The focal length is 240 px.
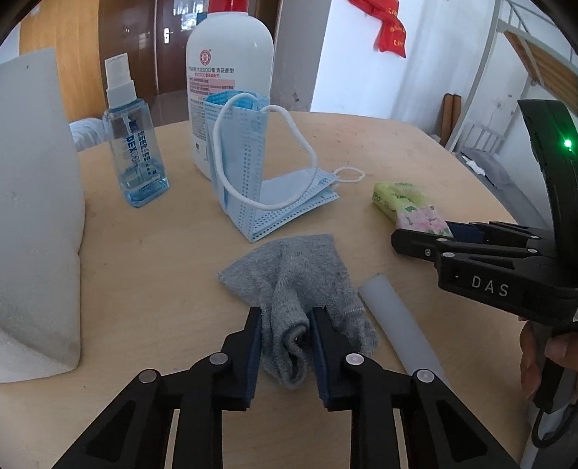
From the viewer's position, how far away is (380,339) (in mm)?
125

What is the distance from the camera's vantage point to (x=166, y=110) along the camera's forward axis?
224.8cm

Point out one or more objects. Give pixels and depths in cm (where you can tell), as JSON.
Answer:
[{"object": "folded blue pleated face mask", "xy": [253, 186], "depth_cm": 13.4}, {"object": "white foam box", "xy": [23, 217]}, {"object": "table", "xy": [138, 255], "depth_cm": 14.2}, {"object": "grey sock", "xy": [295, 278], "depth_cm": 12.0}, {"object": "red-capped pump bottle", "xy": [230, 75], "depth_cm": 12.3}, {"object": "clear blue spray bottle", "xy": [136, 148]}]

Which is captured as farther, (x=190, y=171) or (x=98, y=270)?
(x=190, y=171)

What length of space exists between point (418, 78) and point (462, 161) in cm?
85.0

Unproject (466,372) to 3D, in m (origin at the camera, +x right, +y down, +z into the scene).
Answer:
(0.126, 0.093, 0.109)

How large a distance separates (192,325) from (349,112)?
5.683 ft

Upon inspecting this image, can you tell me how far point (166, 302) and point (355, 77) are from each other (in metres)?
1.68

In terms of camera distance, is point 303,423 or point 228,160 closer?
point 303,423

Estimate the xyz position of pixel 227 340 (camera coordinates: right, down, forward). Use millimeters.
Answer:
(-25, 42, 85)

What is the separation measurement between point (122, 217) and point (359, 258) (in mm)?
193

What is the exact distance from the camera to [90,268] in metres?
0.13

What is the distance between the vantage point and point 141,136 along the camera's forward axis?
0.14 m

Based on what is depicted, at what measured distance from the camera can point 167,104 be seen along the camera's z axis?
242.9 cm

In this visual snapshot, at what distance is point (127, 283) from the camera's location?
0.13 meters

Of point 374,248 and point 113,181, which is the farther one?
point 113,181

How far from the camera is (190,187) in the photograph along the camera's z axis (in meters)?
0.19

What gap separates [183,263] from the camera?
0.14 metres
